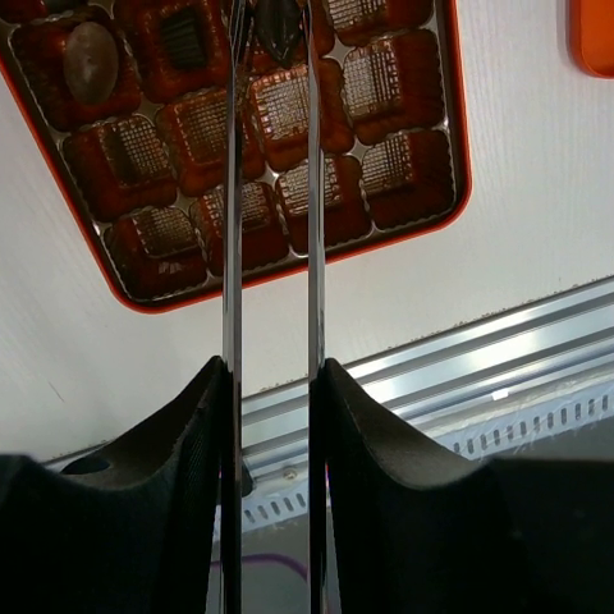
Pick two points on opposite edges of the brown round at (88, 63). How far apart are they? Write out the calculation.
Actual size ≈ 2.4 cm
Endpoints: (63, 63), (118, 63)
Apparent size = 118 − 63 = 55 px
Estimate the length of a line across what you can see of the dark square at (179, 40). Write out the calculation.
Actual size ≈ 1.7 cm
Endpoints: (164, 44), (201, 36)
Apparent size = √((201 − 164)² + (44 − 36)²) = 38 px
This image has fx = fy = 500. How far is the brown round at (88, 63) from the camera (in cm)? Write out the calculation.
Depth = focal length × actual size / apparent size = 500 × 2.4 / 55 = 21.8 cm
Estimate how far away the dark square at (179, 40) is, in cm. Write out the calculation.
Depth = focal length × actual size / apparent size = 500 × 1.7 / 38 = 22.4 cm
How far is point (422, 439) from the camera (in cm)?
8.8
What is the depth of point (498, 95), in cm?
27.5
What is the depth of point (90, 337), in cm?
32.1
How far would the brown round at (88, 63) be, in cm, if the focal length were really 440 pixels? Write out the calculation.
Depth = focal length × actual size / apparent size = 440 × 2.4 / 55 = 19.2 cm
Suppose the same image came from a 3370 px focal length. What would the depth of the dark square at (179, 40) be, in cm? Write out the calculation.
Depth = focal length × actual size / apparent size = 3370 × 1.7 / 38 = 150.8 cm
